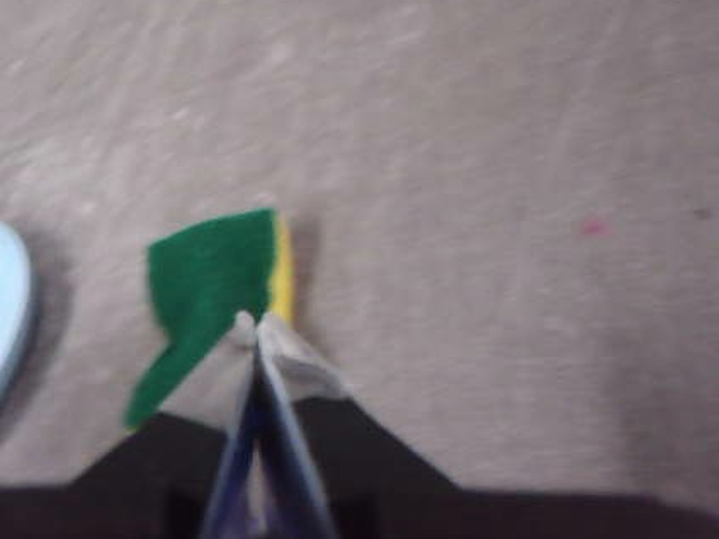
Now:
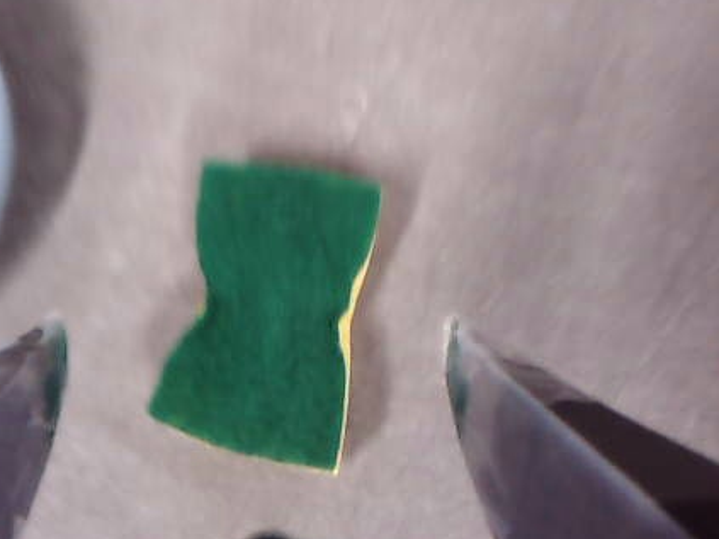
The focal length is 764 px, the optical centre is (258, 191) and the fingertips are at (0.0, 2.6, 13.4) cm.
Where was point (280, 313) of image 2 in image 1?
[212, 307]
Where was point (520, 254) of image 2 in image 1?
[405, 234]
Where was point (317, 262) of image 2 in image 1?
[235, 266]
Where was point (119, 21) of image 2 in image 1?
[92, 227]
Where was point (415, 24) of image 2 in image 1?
[292, 145]
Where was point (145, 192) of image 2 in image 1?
[122, 320]
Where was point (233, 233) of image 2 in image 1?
[172, 277]
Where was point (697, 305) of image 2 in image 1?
[543, 209]
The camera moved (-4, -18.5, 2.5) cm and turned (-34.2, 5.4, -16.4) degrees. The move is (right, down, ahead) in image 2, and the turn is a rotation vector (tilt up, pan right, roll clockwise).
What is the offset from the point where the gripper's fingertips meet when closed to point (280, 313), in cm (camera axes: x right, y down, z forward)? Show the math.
Same point in image 1: (212, 307)
Lens distortion: small
With the camera's turn undone = (212, 307) rotated by (34.2, -5.4, 16.4) degrees = (167, -202)
Shift in y = -202 - 313 = -515 px
Pixels from centre = -202 - 191 = -393 px
Depth = (focal length * move down - pixels from centre * move ahead) / shift = (764 * (-18.5) - (-393) * 2.5) / (-515) = (-14134 - (-982.5)) / (-515) = -13151.5 / (-515) = 25.5 cm
Right of the camera = (x - centre x) * depth / focal length = (280 - 258) * 25.5 / 764 = 0.7 cm
Down from the camera = (y - centre y) * depth / focal length = (313 - 191) * 25.5 / 764 = 4.1 cm
From the fingertips = (right, down, depth) - fingertips = (0.7, 4.1, 25.5) - (0.0, 2.6, 13.4) = (0.7, 1.5, 12.1) cm
Between the fingers? no
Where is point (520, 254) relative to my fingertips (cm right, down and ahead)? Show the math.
Same point in image 1: (405, 234)
Lens distortion: small
With the camera's turn undone = (405, 234) rotated by (34.2, -5.4, 16.4) degrees = (398, -219)
Shift in y = -219 - 254 = -473 px
Pixels from centre = -219 - 191 = -410 px
Depth = (focal length * move down - pixels from centre * move ahead) / shift = (764 * (-18.5) - (-410) * 2.5) / (-473) = (-14134 - (-1025)) / (-473) = -13109 / (-473) = 27.7 cm
Right of the camera = (x - centre x) * depth / focal length = (520 - 258) * 27.7 / 764 = 9.5 cm
Down from the camera = (y - centre y) * depth / focal length = (254 - 191) * 27.7 / 764 = 2.3 cm
From the fingertips = (right, down, depth) - fingertips = (9.5, 2.3, 27.7) - (0.0, 2.6, 13.4) = (9.5, -0.3, 14.3) cm
Between the fingers? no
